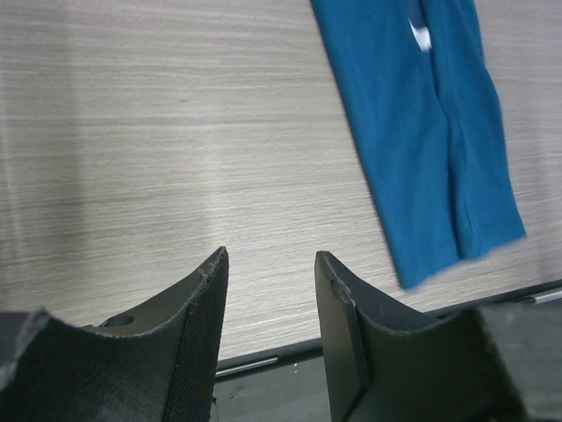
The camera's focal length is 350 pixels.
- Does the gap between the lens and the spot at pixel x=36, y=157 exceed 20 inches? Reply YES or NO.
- NO.
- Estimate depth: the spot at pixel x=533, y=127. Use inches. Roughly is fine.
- ~19 inches.
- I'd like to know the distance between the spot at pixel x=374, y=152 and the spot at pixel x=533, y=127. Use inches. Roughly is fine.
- ~10 inches.
